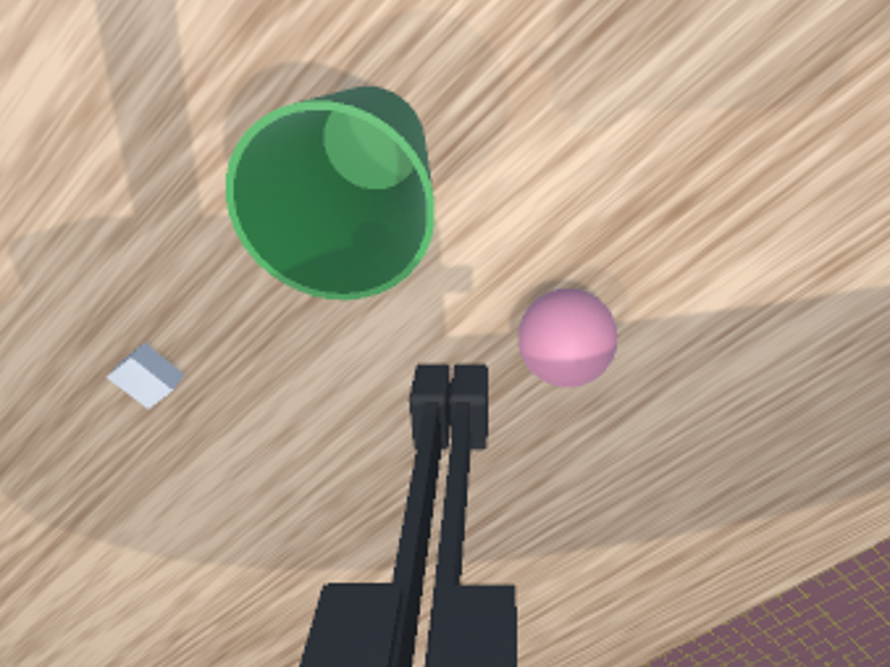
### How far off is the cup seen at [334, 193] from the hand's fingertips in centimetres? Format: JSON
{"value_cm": 18.5}

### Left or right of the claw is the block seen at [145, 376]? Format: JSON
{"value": "left"}

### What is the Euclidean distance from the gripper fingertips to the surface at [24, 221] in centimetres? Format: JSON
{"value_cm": 31.4}

